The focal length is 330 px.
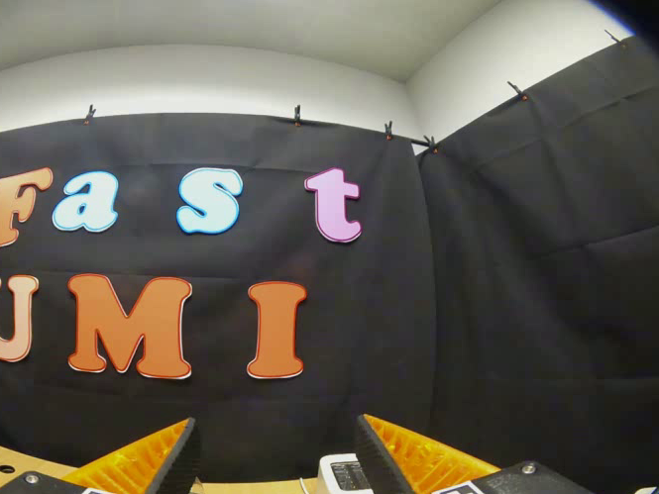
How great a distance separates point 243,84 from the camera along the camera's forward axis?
156.5cm

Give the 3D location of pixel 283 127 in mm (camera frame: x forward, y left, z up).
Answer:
(1103, 150, 511)

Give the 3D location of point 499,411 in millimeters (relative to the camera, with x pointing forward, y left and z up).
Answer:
(700, -519, -498)

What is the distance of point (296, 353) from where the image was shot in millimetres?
850

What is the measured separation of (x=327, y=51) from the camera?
183.9 cm

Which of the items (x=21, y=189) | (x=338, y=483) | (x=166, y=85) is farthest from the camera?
(x=166, y=85)

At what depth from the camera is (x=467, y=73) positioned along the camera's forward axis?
149.3 cm

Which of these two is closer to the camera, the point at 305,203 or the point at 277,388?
the point at 277,388

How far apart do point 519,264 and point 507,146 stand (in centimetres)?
47.0

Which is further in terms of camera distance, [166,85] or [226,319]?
[166,85]

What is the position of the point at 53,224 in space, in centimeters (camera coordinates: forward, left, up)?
(67.5, 80.2, 11.0)

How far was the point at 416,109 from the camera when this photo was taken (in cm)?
194.2

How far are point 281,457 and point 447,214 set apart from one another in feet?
3.57

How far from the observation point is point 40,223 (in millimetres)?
656

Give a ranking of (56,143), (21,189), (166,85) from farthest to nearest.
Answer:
(166,85) → (56,143) → (21,189)

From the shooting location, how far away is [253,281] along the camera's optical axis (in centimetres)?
86.9

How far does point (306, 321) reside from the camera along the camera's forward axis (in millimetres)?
888

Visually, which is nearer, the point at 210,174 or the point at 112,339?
the point at 112,339

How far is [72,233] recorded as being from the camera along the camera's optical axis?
2.291 ft

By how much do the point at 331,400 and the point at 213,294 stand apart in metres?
0.50

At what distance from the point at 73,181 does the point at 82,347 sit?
0.58 m

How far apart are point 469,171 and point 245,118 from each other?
0.85 metres

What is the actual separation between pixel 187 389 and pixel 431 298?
0.83 metres
